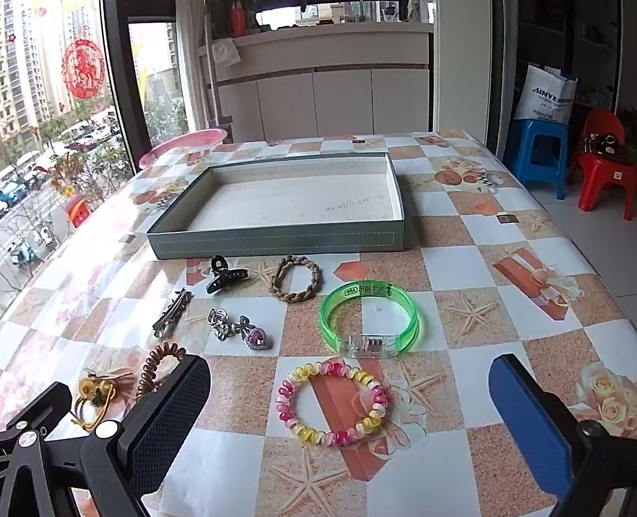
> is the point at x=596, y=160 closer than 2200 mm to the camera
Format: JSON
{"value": true}
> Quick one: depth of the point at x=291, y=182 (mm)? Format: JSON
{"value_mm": 494}
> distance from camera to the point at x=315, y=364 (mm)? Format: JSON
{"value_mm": 223}
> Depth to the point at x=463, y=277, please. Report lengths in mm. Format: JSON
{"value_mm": 289}
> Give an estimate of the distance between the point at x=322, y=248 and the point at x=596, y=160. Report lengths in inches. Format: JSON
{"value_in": 69.4}
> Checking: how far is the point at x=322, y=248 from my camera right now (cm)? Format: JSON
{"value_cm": 33.8}
